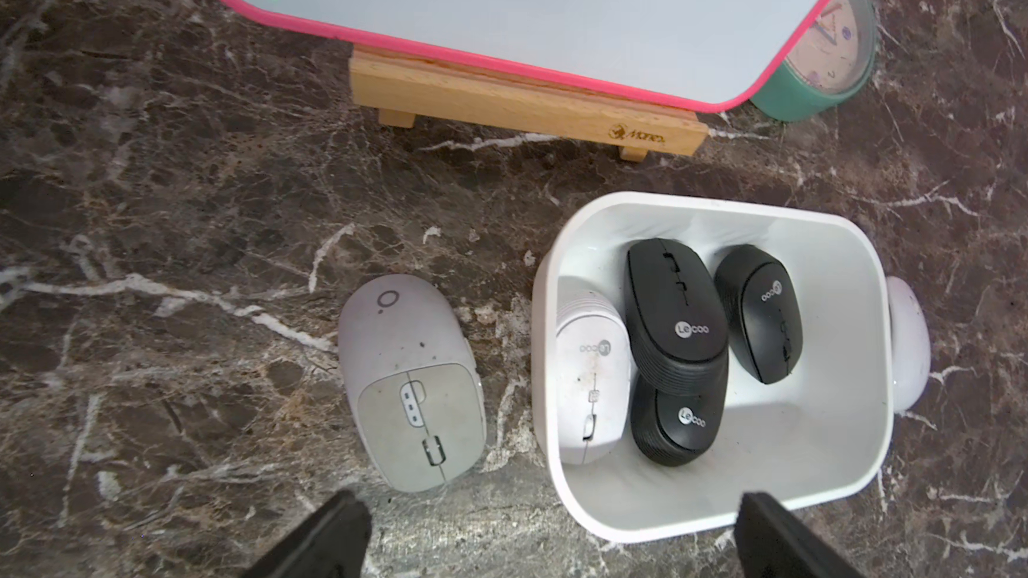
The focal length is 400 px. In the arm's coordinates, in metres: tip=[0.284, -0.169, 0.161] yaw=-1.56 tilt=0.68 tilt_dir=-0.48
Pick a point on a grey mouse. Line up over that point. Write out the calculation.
Grey mouse: pixel (409, 371)
Spot straight below the gripper: (471, 421)
Gap right in the picture ≈ -0.031 m
Gap up in the picture ≈ 0.024 m
Picture right, in the arm's axes = (cos(yaw), sin(yaw)) = (cos(-1.56), sin(-1.56)) = (0.011, -1.000)
Picture up, in the arm's axes = (-sin(yaw), cos(yaw)) = (1.000, 0.011)
Move = gap right × picture right + gap up × picture up = -0.031 × (0.011, -1.000) + 0.024 × (1.000, 0.011) = (0.024, 0.031) m
Target = tip + move = (0.284, -0.169) + (0.024, 0.031) = (0.308, -0.138) m
Distance to move = √(0.024² + 0.031²) = 0.039 m
Already lined up (within 0.02 m)? 0.039 ≥ 0.02, so no
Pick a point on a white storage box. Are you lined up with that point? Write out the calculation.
White storage box: pixel (801, 442)
Spot straight below the gripper: (471, 421)
Gap right in the picture ≈ 0.246 m
Gap up in the picture ≈ -0.035 m
Picture right, in the arm's axes = (cos(yaw), sin(yaw)) = (cos(-1.56), sin(-1.56)) = (0.011, -1.000)
Picture up, in the arm's axes = (-sin(yaw), cos(yaw)) = (1.000, 0.011)
Move = gap right × picture right + gap up × picture up = 0.246 × (0.011, -1.000) + (-0.035) × (1.000, 0.011) = (-0.032, -0.246) m
Target = tip + move = (0.284, -0.169) + (-0.032, -0.246) = (0.252, -0.415) m
Distance to move = √((-0.032)² + (-0.246)²) = 0.248 m
Lined up (within 0.02 m)? 0.248 ≥ 0.02, so no
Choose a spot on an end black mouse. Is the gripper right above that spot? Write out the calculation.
End black mouse: pixel (676, 423)
Spot straight below the gripper: (471, 421)
Gap right in the picture ≈ 0.125 m
Gap up in the picture ≈ -0.010 m
Picture right, in the arm's axes = (cos(yaw), sin(yaw)) = (cos(-1.56), sin(-1.56)) = (0.011, -1.000)
Picture up, in the arm's axes = (-sin(yaw), cos(yaw)) = (1.000, 0.011)
Move = gap right × picture right + gap up × picture up = 0.125 × (0.011, -1.000) + (-0.010) × (1.000, 0.011) = (-0.009, -0.125) m
Target = tip + move = (0.284, -0.169) + (-0.009, -0.125) = (0.275, -0.294) m
Distance to move = √((-0.009)² + (-0.125)²) = 0.125 m
Lined up (within 0.02 m)? 0.125 ≥ 0.02, so no
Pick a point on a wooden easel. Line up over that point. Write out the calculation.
Wooden easel: pixel (401, 84)
Spot straight below the gripper: (471, 421)
Gap right in the picture ≈ -0.038 m
Gap up in the picture ≈ 0.144 m
Picture right, in the arm's axes = (cos(yaw), sin(yaw)) = (cos(-1.56), sin(-1.56)) = (0.011, -1.000)
Picture up, in the arm's axes = (-sin(yaw), cos(yaw)) = (1.000, 0.011)
Move = gap right × picture right + gap up × picture up = -0.038 × (0.011, -1.000) + 0.144 × (1.000, 0.011) = (0.144, 0.040) m
Target = tip + move = (0.284, -0.169) + (0.144, 0.040) = (0.428, -0.129) m
Distance to move = √(0.144² + 0.040²) = 0.149 m
Already lined up (within 0.02 m)? 0.149 ≥ 0.02, so no
